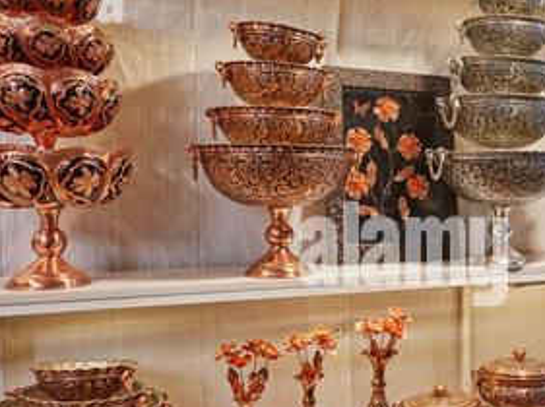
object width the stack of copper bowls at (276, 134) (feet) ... 0.9
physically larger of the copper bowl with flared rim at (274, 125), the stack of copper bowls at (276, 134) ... stack of copper bowls
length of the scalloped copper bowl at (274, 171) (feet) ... 0.8
